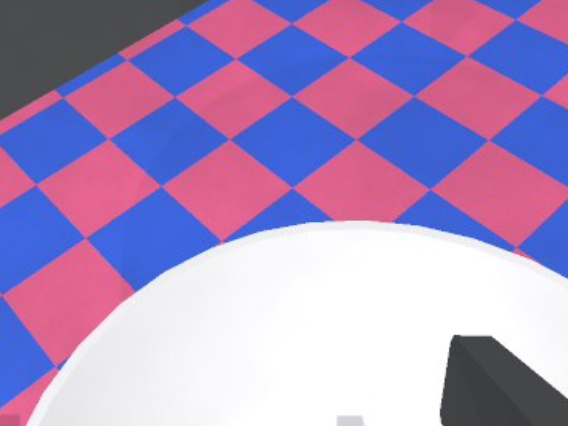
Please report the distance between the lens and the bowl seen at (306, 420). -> 18.5 cm
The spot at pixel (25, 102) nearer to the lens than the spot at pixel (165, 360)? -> no
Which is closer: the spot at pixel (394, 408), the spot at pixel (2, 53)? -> the spot at pixel (394, 408)
